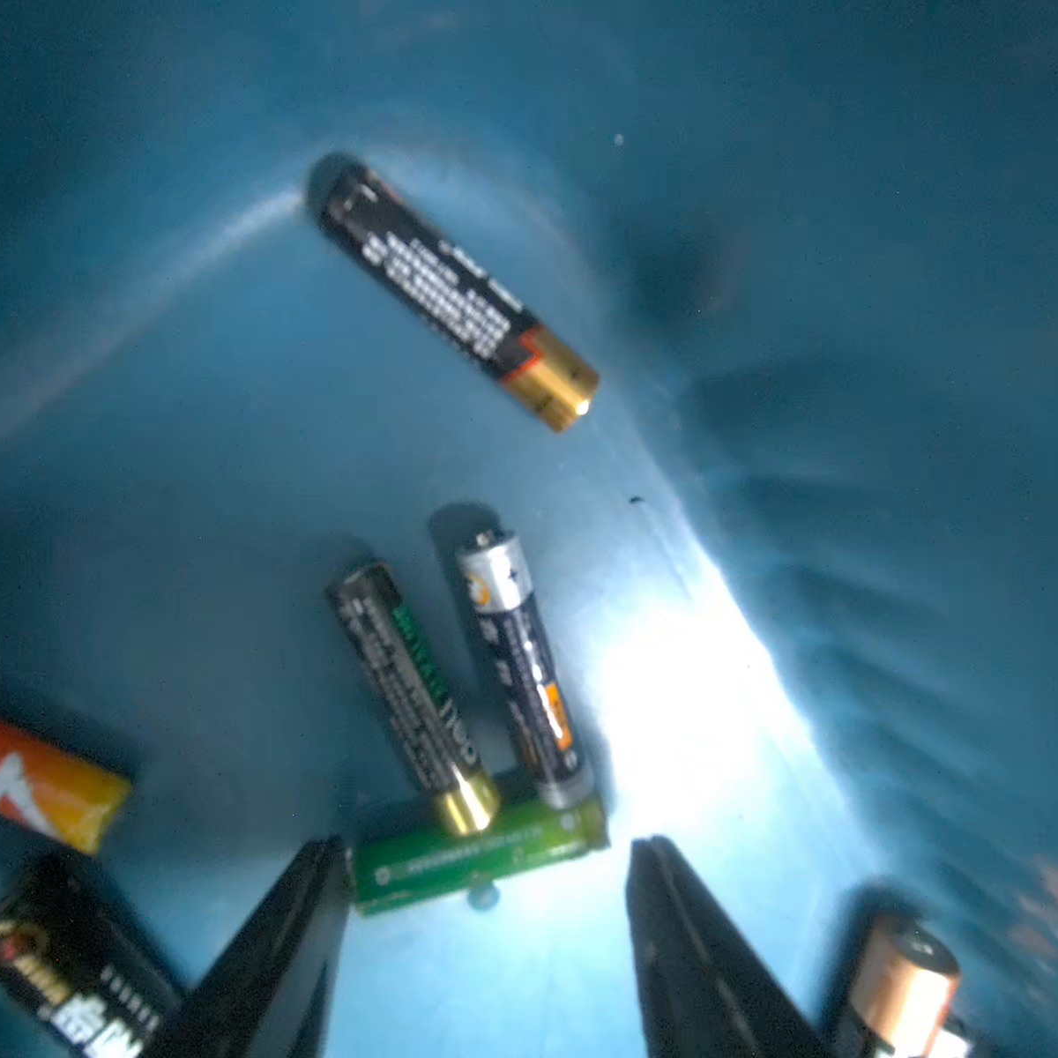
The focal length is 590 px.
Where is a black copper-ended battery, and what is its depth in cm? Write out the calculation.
Location: (398, 248)
Edge pixels: (333, 188), (586, 411)
Apparent size = √((586 - 333)² + (411 - 188)²) = 337 px
True size ≈ 4.4 cm
Depth = focal length × true size / apparent size = 590 × 4.4 / 337 = 7.7 cm
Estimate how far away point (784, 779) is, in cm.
10.9
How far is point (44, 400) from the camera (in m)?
0.085
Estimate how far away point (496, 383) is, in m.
0.090
